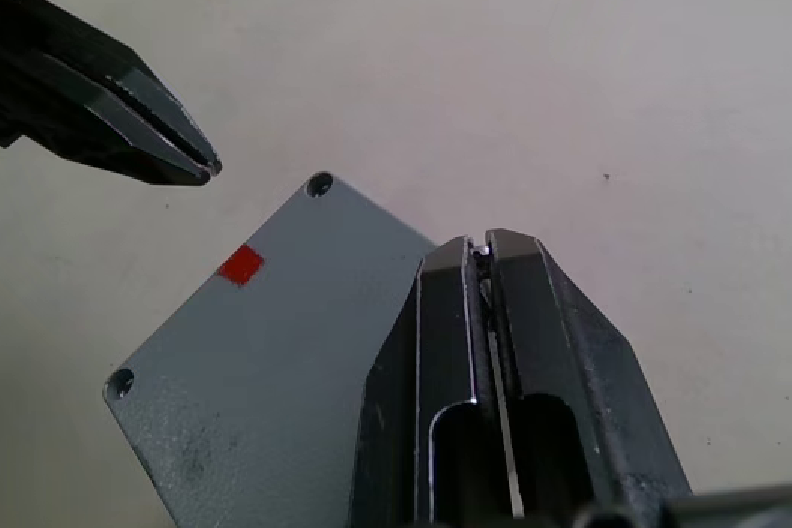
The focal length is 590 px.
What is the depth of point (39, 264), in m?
0.23
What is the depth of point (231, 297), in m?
0.13
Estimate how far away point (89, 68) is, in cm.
15.5
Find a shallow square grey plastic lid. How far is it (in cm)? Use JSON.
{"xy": [237, 408], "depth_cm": 11.6}
